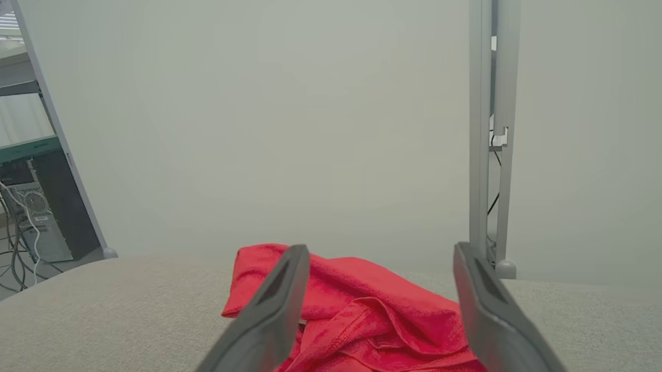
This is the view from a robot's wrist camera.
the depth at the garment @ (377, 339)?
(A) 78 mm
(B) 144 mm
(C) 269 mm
C
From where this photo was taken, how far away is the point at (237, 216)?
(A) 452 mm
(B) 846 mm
B
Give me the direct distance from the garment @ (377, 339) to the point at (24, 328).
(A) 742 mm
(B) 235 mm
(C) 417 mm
C
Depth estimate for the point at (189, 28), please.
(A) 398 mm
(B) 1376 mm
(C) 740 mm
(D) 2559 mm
C
